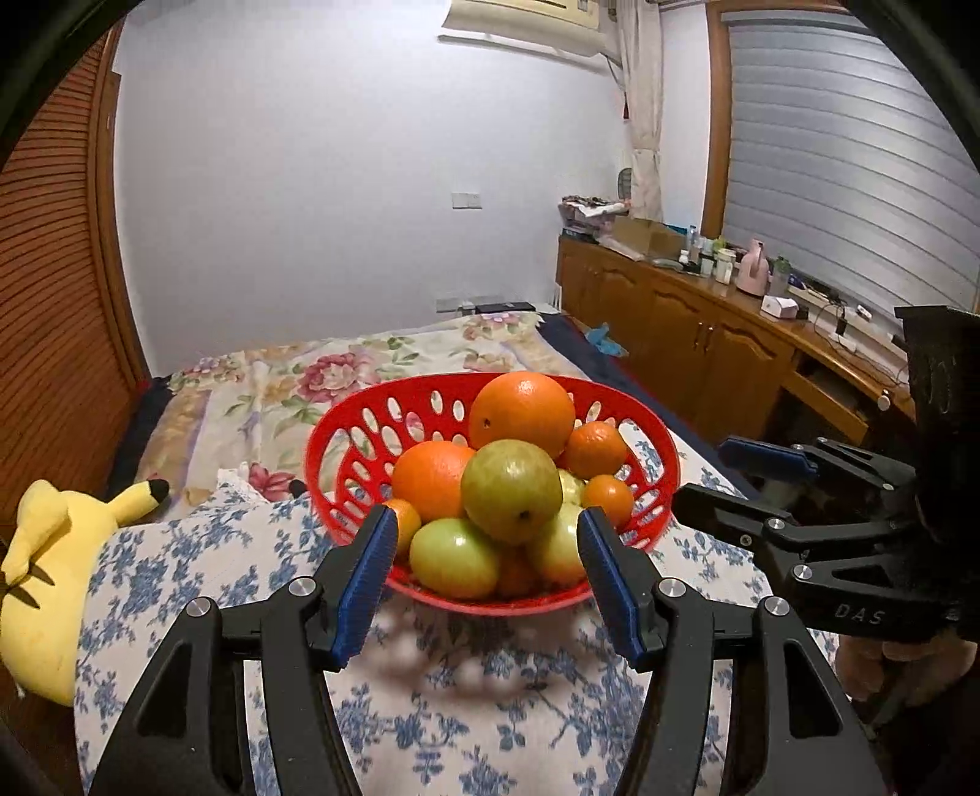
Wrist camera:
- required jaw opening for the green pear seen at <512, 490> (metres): 0.056
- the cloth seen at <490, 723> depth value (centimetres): 17.2
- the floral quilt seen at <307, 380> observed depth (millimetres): 989
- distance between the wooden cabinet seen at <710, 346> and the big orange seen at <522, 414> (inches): 52.3
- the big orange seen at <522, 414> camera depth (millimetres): 264
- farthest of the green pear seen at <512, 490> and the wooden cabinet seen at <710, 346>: wooden cabinet
